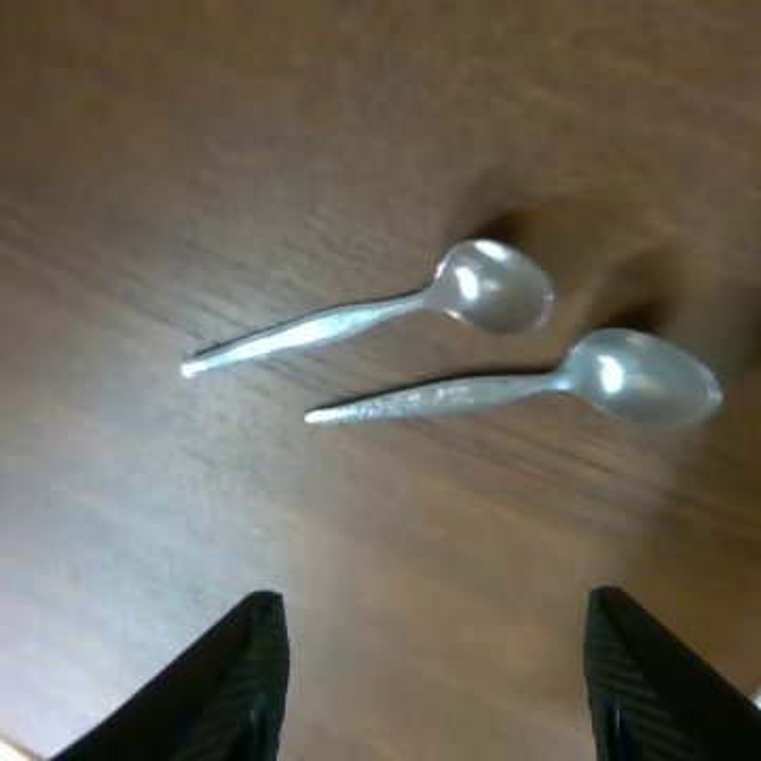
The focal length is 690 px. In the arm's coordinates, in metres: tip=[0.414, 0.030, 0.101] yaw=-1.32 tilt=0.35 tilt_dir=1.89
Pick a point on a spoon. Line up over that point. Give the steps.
Spoon: pixel (489, 288)
Where the gripper would land: (576, 334)
Offset right in the picture ≈ -0.024 m
Offset up in the picture ≈ 0.010 m
Picture right, in the arm's axes = (cos(yaw), sin(yaw)) = (cos(-1.32), sin(-1.32)) = (0.248, -0.969)
Picture up, in the arm's axes = (-sin(yaw), cos(yaw)) = (0.969, 0.248)
Move = offset right * picture right + offset up * picture up = -0.024 * (0.248, -0.969) + 0.010 * (0.969, 0.248) = (0.004, 0.026) m
Goal = tip + move = (0.414, 0.030) + (0.004, 0.026) = (0.418, 0.056) m
Distance to move = sqrt(0.004^2 + 0.026^2) = 0.026 m
Already lined up (within 0.02 m)? 0.026 >= 0.02, so no
